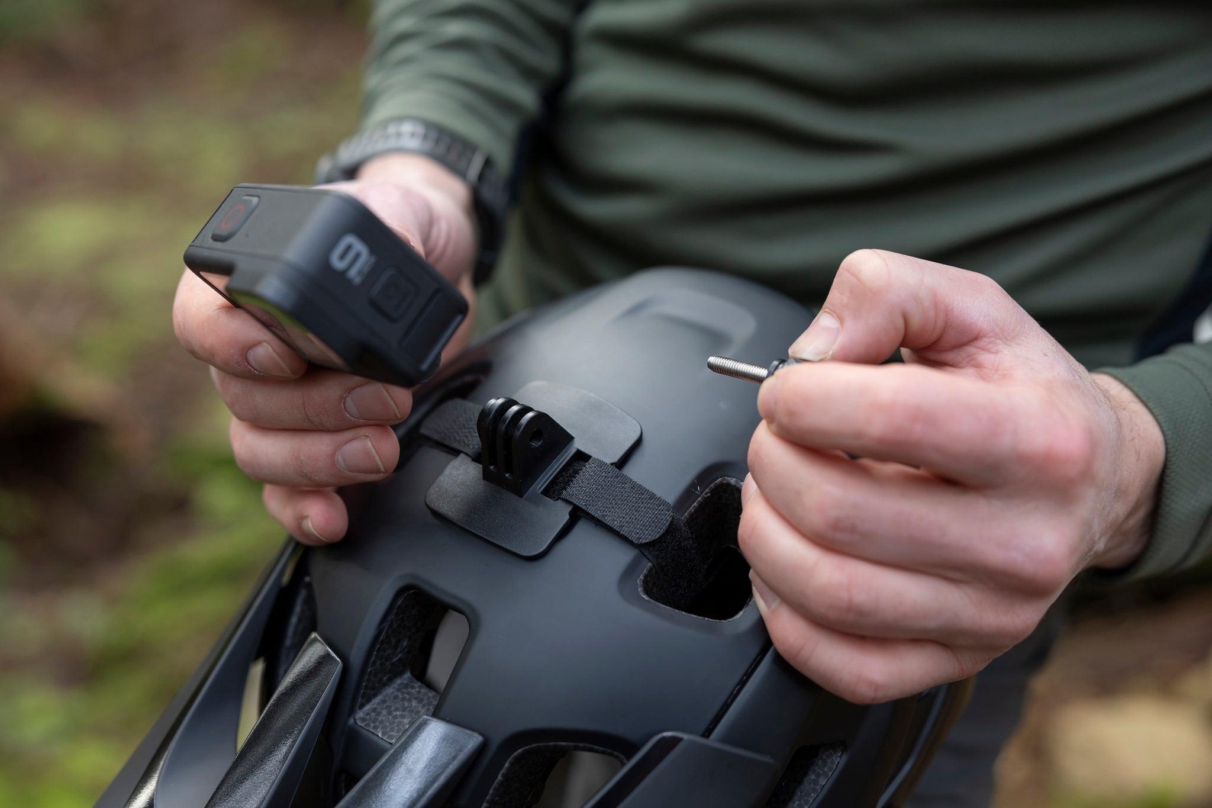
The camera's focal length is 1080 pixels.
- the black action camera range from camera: 0.23 metres
